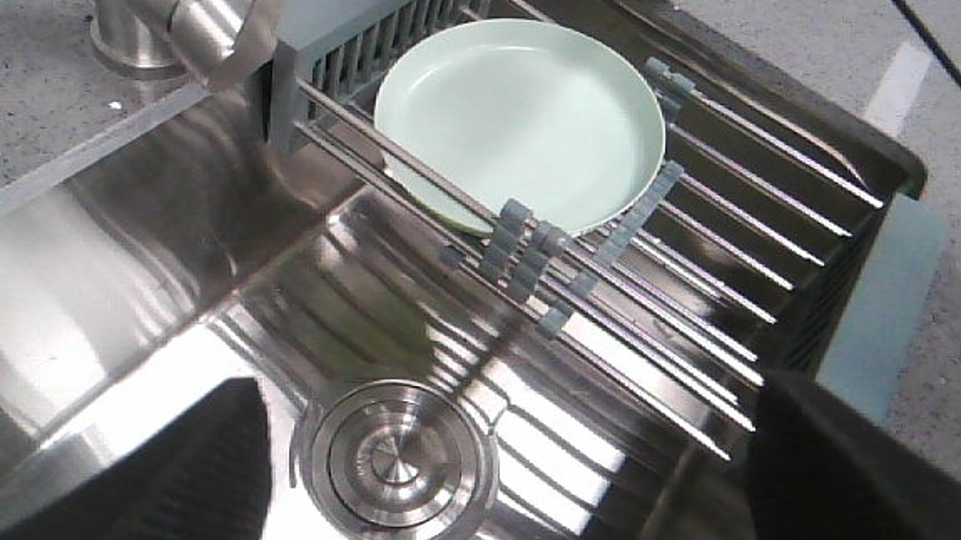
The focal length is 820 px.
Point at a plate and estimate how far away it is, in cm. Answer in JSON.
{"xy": [525, 111], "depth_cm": 55.5}
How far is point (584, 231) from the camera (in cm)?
48.7
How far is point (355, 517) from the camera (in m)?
0.516
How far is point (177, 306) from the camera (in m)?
0.526
